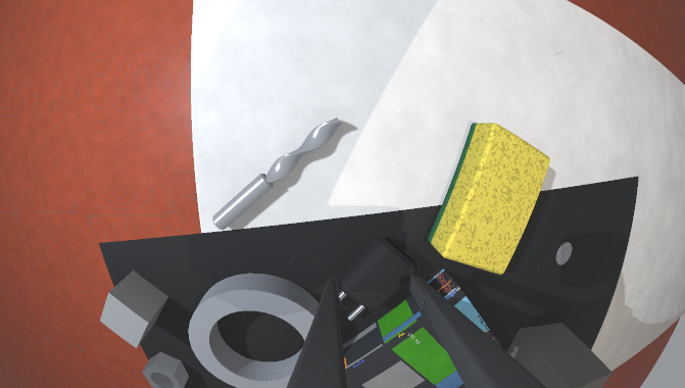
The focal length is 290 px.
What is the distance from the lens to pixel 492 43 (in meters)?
0.18

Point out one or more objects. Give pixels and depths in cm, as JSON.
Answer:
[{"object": "book", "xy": [402, 366], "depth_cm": 20.0}, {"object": "coin", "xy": [564, 253], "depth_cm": 22.7}, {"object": "nut", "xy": [167, 369], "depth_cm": 19.6}, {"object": "block", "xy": [133, 307], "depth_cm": 16.0}, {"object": "sponge", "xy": [489, 198], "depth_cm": 17.2}]

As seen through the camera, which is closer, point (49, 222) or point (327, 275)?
point (327, 275)

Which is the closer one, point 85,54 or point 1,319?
point 85,54

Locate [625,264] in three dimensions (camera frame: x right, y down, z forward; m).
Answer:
(0.389, 0.087, 0.254)

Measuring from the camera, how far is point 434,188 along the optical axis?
7.84 inches

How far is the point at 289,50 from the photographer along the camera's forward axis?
0.555ft

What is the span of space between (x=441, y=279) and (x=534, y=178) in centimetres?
10.1

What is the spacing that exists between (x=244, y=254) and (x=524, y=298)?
0.26 m

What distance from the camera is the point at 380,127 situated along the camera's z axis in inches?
7.33

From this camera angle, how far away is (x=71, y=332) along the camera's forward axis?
2.755 feet

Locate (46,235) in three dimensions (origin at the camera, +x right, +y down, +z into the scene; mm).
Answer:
(-1209, 158, 732)

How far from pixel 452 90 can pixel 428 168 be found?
0.06 m

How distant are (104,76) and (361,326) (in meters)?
1.02

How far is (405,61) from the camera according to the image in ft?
0.58

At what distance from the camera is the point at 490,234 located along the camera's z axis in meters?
0.18

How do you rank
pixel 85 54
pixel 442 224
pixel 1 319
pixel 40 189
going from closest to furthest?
pixel 442 224 < pixel 85 54 < pixel 40 189 < pixel 1 319

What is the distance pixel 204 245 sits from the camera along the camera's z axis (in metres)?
0.19
